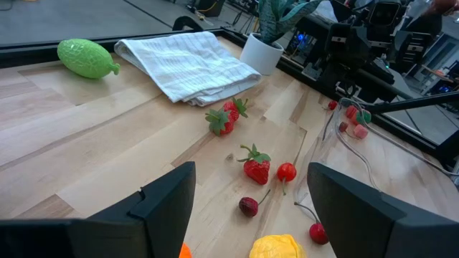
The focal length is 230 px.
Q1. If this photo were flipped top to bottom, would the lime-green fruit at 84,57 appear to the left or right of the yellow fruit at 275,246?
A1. left

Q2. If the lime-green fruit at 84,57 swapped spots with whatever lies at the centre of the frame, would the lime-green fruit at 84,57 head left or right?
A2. right

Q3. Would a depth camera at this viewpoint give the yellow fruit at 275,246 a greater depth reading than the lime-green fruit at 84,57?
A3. no

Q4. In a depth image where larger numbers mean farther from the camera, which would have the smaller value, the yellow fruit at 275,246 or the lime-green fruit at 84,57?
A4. the yellow fruit

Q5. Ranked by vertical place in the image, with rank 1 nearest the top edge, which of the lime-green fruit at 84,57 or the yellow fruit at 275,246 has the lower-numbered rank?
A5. the lime-green fruit

